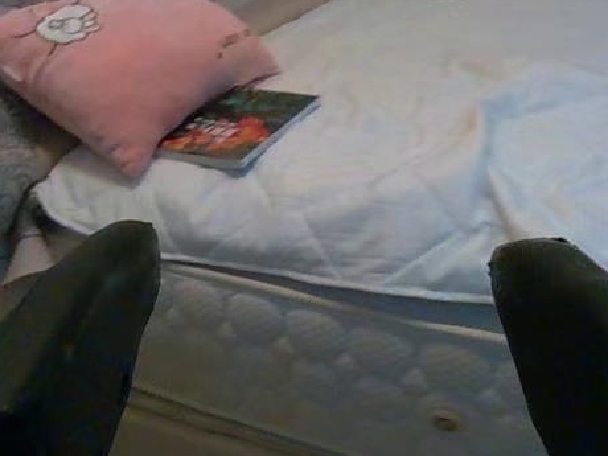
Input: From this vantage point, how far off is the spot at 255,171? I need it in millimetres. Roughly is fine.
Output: 604
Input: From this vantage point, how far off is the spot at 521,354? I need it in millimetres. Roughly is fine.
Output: 94
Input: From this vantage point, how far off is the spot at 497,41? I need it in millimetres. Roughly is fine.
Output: 906
